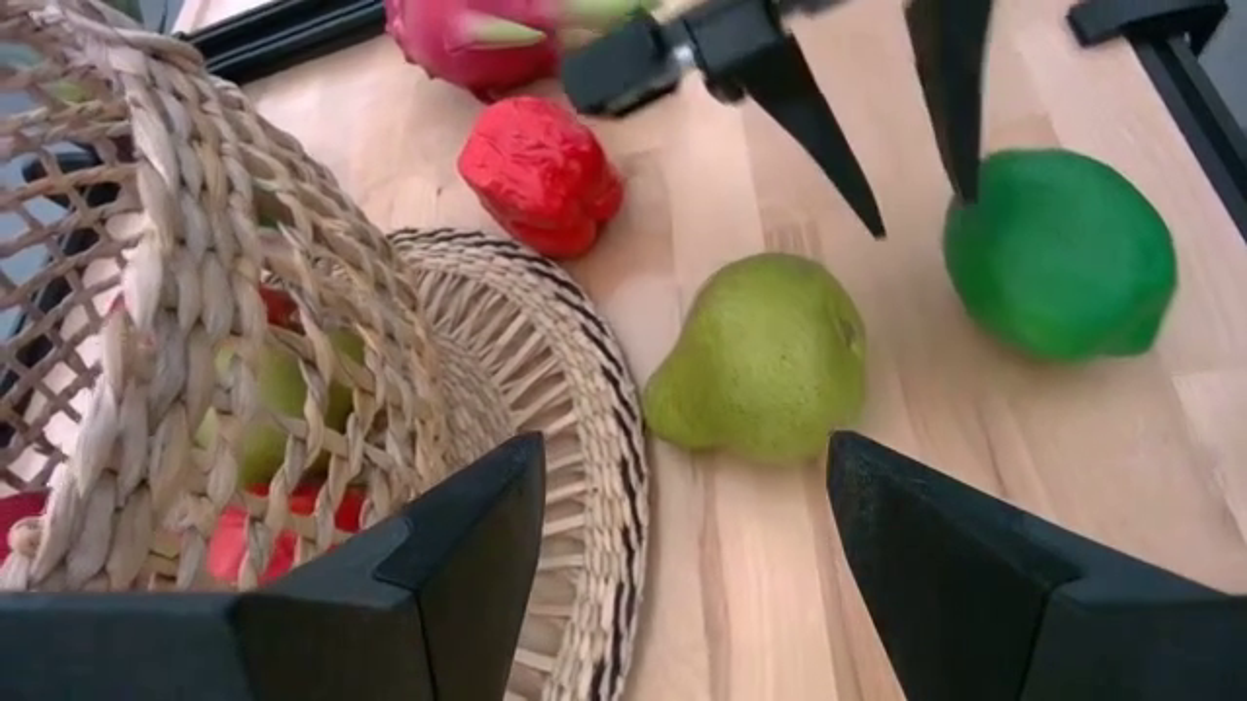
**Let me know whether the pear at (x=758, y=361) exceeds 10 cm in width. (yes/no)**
No.

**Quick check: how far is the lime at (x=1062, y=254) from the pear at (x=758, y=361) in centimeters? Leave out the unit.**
10.9

